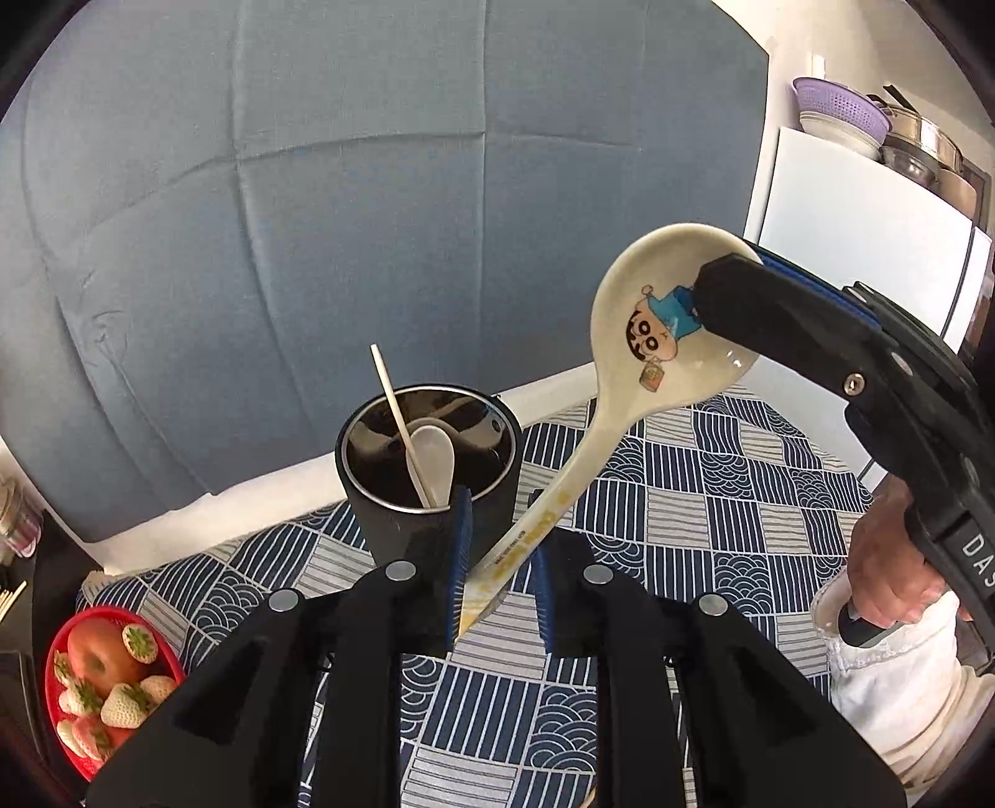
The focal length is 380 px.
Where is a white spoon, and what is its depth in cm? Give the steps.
Position in the image: (433, 447)
Endpoints: (426, 489), (435, 425)
Size in the image = √((435 - 426)² + (489 - 425)²) = 65 px
Real size ≈ 4.5 cm
Distance = focal length · real size / size in the image = 380 · 4.5 / 65 = 26.3 cm
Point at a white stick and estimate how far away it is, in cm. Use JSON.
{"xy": [420, 478], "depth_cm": 26.0}
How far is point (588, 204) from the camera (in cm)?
37.3
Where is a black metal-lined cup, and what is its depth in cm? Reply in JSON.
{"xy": [482, 427], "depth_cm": 24.8}
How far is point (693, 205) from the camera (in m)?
0.462
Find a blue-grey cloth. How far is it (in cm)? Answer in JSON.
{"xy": [240, 194], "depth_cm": 20.2}
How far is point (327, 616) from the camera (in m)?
0.069
